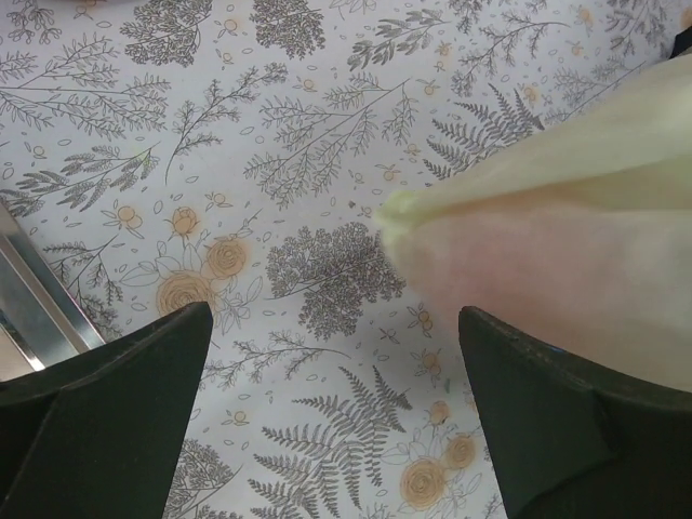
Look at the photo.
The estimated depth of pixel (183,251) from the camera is 30.1 centimeters.
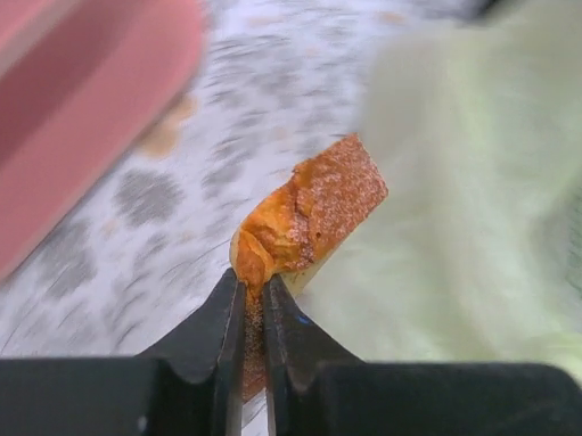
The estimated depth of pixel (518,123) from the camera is 23.4 centimeters.
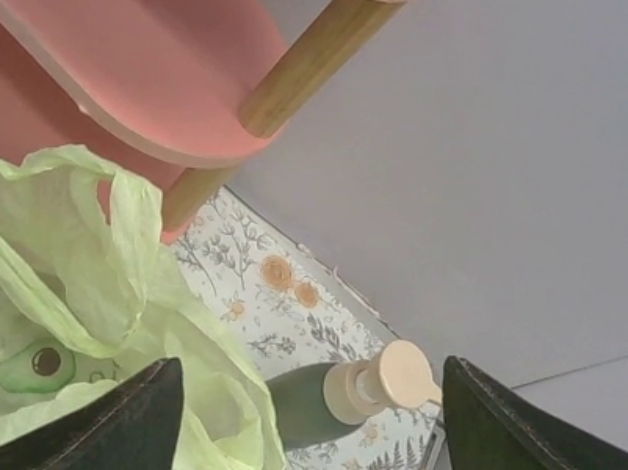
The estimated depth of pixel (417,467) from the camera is 64.9 centimeters.
